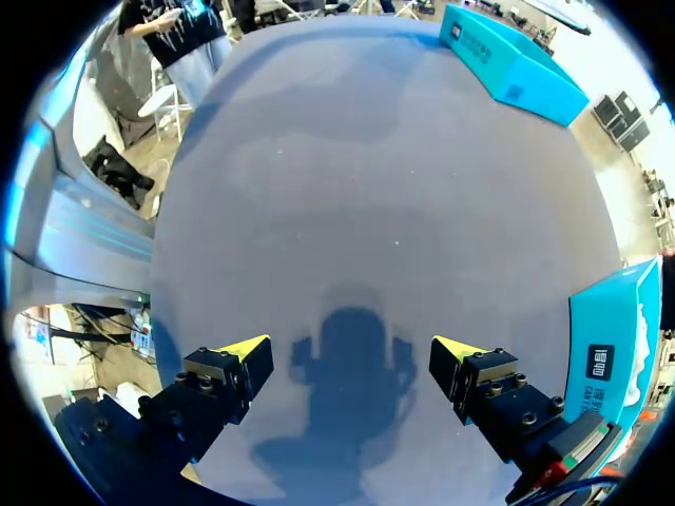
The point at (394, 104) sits 0.290 meters from the camera.
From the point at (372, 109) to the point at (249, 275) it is 0.298 meters.
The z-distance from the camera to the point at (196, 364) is 0.061 meters.
